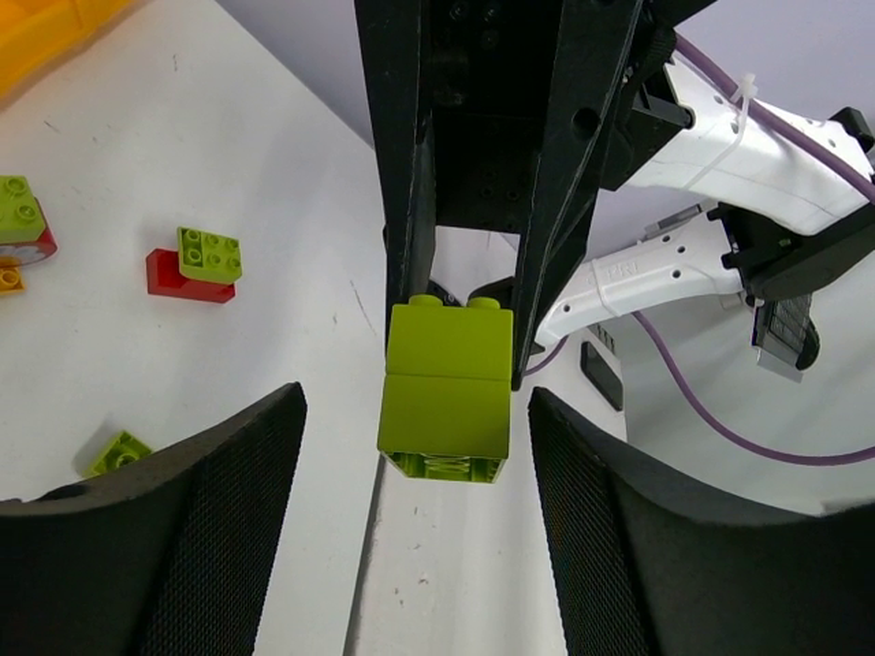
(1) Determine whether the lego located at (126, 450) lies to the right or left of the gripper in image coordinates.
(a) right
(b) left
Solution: (b) left
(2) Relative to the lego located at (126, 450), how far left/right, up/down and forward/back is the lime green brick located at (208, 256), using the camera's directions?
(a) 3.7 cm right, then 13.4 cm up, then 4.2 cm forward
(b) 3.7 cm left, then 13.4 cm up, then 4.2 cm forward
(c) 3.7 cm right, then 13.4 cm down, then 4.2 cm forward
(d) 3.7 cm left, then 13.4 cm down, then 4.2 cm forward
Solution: (a) 3.7 cm right, then 13.4 cm up, then 4.2 cm forward
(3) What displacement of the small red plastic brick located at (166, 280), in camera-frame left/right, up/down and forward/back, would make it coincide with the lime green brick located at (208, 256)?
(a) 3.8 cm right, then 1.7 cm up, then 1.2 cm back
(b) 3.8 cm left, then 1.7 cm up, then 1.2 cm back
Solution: (a) 3.8 cm right, then 1.7 cm up, then 1.2 cm back
